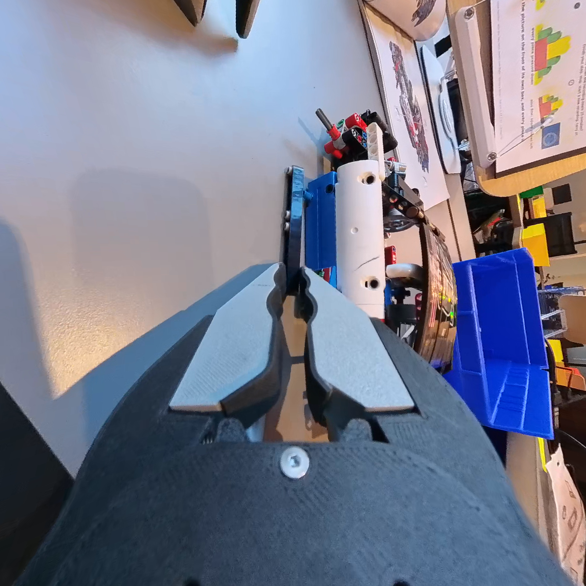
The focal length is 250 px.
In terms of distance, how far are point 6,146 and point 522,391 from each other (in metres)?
0.561

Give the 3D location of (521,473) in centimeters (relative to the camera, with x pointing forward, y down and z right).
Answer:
(32.3, 23.7, 30.1)

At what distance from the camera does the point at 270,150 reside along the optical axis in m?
0.157

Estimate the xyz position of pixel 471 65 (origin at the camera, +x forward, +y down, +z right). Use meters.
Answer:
(0.356, -0.330, 0.259)

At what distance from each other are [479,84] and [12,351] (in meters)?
0.560

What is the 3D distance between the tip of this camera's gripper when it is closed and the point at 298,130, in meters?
0.107

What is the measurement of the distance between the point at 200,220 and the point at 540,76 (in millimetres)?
548

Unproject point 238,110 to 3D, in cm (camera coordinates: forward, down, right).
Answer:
(14.2, -10.6, -3.1)

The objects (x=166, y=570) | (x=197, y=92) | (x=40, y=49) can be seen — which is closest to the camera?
(x=166, y=570)

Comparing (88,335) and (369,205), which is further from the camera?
(369,205)

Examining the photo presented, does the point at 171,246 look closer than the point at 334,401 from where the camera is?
No

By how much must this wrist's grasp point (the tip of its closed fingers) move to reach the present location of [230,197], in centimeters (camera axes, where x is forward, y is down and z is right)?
(-2.0, -3.8, -3.3)

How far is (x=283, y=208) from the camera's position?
0.161 m

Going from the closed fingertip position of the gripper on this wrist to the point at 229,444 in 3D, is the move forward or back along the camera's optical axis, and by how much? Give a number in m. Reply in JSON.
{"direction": "back", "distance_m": 0.100}

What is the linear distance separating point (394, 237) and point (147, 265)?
0.255 meters

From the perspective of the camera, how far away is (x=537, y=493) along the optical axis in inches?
11.94

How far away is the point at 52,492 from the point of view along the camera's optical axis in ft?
0.251

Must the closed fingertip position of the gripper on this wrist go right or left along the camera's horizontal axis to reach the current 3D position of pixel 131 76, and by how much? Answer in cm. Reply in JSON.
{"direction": "left", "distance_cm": 6.8}

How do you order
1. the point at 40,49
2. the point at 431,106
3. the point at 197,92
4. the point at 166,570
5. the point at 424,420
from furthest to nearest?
the point at 431,106 > the point at 197,92 > the point at 40,49 > the point at 424,420 > the point at 166,570

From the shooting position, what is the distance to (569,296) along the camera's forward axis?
1.398 m

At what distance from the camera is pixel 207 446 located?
52 millimetres

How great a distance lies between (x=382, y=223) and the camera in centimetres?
14.9

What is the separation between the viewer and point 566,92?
0.361 meters

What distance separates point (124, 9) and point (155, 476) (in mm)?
173

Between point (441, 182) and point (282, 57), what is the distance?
36.5cm

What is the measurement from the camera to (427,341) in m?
0.135

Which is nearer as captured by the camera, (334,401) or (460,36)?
(334,401)
